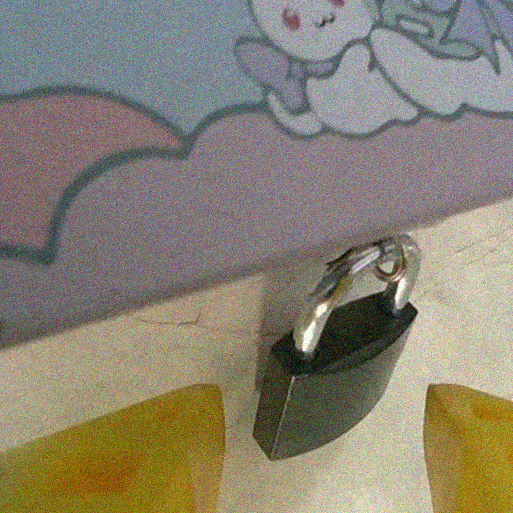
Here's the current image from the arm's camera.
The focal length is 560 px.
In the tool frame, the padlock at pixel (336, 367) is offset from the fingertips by 0.2 centimetres right, 0.3 centimetres up and 0.9 centimetres forward.
